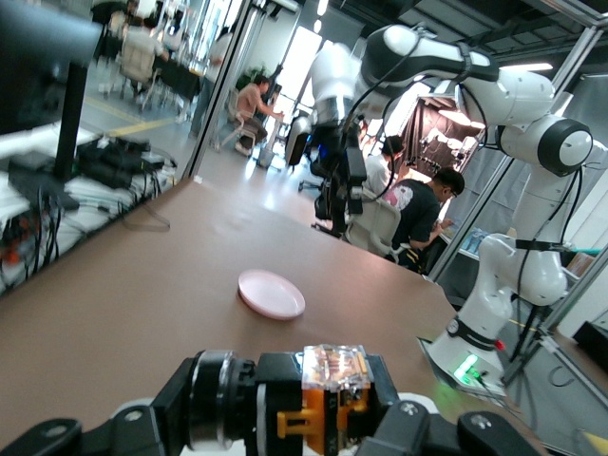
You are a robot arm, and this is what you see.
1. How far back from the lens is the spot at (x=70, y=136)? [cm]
101.8 cm.
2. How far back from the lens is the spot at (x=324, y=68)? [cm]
70.3 cm.
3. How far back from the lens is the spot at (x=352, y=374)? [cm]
13.2 cm.
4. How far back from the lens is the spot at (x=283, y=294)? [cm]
98.6 cm.
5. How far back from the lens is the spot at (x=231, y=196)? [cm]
156.9 cm.
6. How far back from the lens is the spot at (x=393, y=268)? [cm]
166.4 cm.
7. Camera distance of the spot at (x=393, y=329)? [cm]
112.1 cm.
